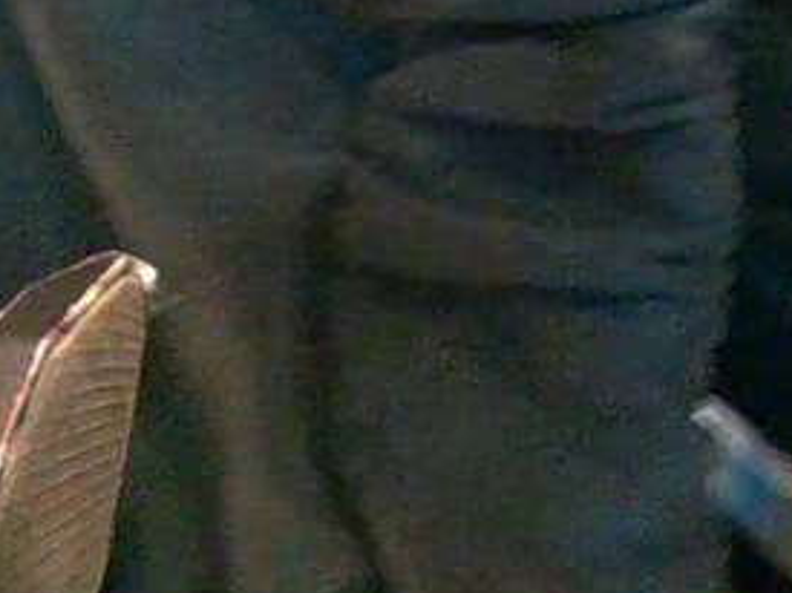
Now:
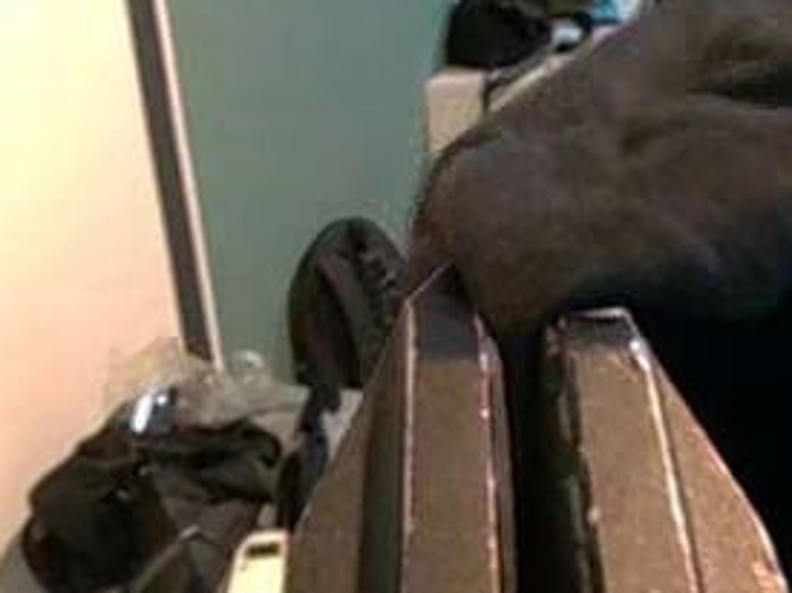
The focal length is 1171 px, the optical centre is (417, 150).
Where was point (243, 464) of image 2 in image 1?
out of view
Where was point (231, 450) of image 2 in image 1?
out of view
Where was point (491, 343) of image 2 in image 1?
on the gripper
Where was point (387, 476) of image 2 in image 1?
on the gripper
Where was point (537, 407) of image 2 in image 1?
on the gripper
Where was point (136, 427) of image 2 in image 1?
out of view
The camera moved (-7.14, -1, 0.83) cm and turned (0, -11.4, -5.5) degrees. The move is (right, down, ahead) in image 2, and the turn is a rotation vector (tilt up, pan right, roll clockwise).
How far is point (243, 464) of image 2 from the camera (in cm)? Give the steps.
Same point in image 1: out of view, so can't triangulate
Depth by eye ~ 105.5 cm
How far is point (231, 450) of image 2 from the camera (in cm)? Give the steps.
Same point in image 1: out of view, so can't triangulate
Depth by eye ~ 105.8 cm
